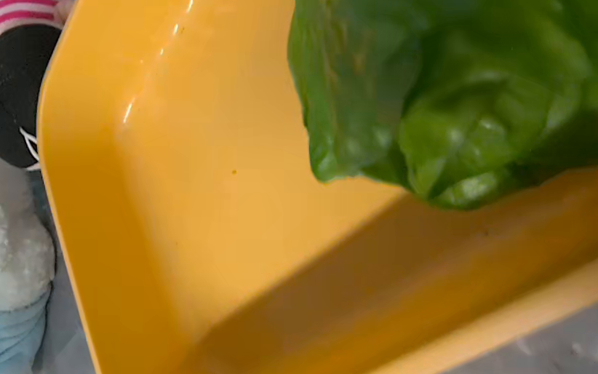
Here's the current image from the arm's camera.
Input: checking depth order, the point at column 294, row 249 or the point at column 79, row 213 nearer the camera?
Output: point at column 294, row 249
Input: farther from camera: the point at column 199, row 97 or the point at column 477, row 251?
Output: point at column 199, row 97
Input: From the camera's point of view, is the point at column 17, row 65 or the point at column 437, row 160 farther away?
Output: point at column 17, row 65
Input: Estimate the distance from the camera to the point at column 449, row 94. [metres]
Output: 0.117
